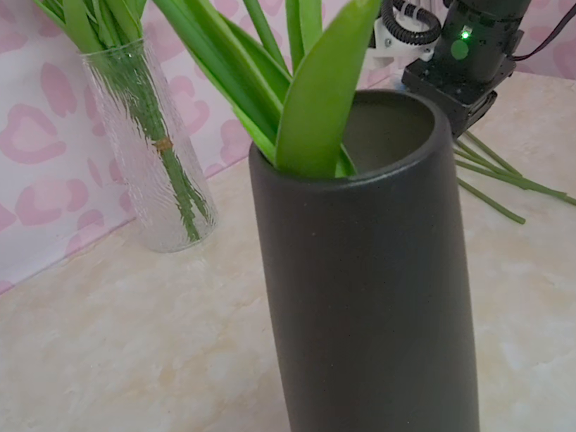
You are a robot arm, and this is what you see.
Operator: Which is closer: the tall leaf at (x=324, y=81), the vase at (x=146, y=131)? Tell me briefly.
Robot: Pretty sure it's the tall leaf.
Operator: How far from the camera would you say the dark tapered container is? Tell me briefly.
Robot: Around 14.1 cm.
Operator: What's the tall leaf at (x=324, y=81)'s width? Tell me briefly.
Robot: My estimate is 1.6 cm.
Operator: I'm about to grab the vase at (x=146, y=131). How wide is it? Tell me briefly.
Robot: Looks like 7.2 cm.
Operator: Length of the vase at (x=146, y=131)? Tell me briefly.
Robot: Roughly 19.5 cm at its longest.
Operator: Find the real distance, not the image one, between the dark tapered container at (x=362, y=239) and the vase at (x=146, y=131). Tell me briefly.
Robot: About 36.7 cm apart.
